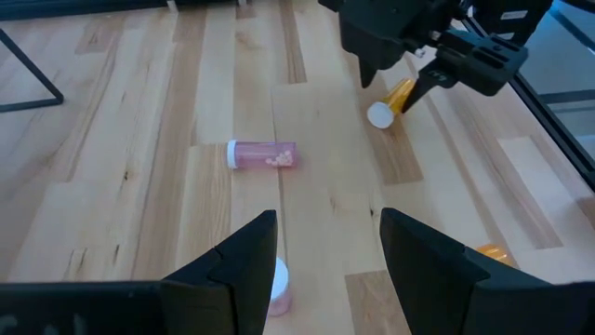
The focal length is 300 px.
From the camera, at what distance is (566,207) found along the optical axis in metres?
0.254

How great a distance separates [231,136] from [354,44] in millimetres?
158

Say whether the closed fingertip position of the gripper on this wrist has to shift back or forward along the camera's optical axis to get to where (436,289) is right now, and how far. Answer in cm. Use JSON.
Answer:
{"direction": "back", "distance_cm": 4.0}

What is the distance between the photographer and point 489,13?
53.8cm

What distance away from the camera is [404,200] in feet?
0.867

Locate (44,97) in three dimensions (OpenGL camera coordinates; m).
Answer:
(-0.310, 0.088, -0.360)

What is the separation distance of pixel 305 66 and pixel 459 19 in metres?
0.185

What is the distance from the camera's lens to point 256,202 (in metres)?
0.268

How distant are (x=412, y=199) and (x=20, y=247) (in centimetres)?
33.5

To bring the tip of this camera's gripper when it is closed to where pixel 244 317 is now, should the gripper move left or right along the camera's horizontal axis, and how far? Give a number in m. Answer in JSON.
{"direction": "left", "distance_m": 0.023}

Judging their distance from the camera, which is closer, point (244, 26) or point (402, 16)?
point (402, 16)

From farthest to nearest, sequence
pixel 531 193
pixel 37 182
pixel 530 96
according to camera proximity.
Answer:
1. pixel 530 96
2. pixel 37 182
3. pixel 531 193

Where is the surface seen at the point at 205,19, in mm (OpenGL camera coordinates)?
(-142, 227, -449)

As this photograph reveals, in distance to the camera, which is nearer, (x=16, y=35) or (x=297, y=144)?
(x=297, y=144)

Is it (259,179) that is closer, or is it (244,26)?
(259,179)

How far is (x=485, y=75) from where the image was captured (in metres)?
0.213

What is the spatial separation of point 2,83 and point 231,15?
1.016ft

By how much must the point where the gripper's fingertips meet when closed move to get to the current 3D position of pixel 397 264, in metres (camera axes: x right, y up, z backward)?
(0.019, -0.010, 0.019)

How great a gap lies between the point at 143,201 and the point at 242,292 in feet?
0.800

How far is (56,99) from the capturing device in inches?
13.85

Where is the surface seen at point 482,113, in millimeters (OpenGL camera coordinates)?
(195, 60, -321)

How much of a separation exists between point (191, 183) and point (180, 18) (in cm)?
30.8

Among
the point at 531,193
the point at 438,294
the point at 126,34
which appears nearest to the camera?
the point at 438,294

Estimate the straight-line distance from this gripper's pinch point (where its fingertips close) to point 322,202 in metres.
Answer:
0.157

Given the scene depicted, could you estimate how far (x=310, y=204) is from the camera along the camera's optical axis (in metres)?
0.265

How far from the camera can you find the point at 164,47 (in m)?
0.411

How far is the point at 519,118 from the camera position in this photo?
31.5 centimetres
